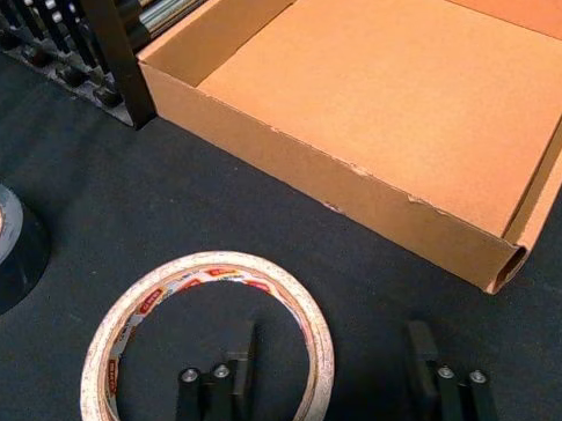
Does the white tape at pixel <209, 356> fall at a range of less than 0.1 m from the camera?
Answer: No
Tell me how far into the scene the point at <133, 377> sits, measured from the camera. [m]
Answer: 0.181
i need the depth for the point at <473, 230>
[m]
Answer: 0.165
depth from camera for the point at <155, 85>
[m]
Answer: 0.235
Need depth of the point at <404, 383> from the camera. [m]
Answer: 0.171
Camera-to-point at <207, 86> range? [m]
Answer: 0.270
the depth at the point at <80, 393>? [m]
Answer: 0.169
